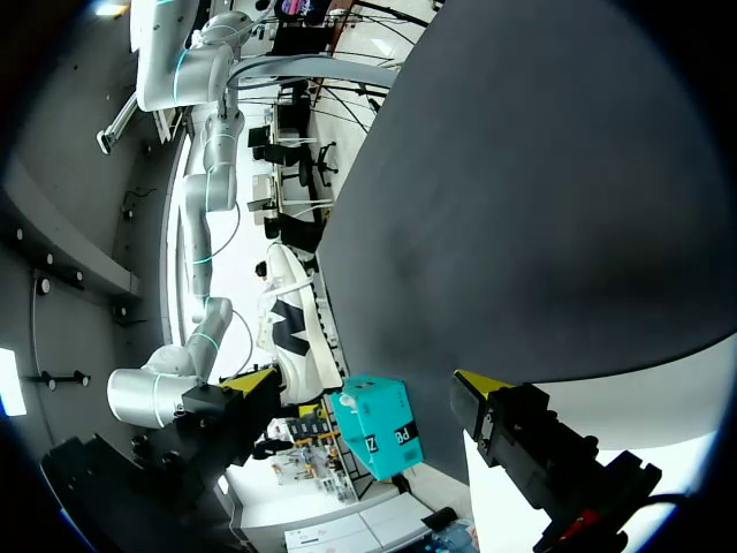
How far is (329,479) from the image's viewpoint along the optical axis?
270.5cm

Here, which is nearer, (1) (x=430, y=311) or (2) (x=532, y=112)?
(2) (x=532, y=112)

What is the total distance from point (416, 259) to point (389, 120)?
351 mm

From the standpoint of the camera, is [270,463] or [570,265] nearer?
[570,265]

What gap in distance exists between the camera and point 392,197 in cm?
56.3

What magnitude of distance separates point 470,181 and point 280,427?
357.5cm

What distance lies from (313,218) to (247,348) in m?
2.344

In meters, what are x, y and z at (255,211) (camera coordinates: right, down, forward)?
(-1.802, -1.163, 3.556)

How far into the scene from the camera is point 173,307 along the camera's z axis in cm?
252.9

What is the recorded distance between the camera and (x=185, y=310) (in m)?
2.811

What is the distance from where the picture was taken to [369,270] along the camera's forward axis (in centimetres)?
75.3

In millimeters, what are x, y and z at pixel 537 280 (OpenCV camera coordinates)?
(229, -3, 267)

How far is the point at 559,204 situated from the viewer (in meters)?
0.215

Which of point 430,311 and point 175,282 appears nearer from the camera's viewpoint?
point 430,311

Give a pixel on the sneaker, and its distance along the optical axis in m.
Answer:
[288, 327], 0.369 m

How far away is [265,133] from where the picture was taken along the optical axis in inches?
153.08

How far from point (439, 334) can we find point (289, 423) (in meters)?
2.842

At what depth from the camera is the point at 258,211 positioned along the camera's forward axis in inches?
141.42
